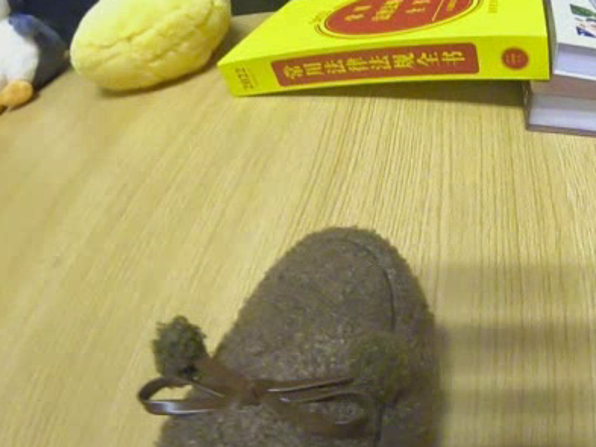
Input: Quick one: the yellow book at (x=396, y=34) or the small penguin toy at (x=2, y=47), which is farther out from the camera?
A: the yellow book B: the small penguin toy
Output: B: the small penguin toy
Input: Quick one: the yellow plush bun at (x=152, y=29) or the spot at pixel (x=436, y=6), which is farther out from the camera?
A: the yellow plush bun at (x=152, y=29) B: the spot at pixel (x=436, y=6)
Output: A: the yellow plush bun at (x=152, y=29)
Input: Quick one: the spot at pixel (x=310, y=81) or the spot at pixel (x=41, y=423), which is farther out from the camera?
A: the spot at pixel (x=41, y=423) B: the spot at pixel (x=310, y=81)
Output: B: the spot at pixel (x=310, y=81)
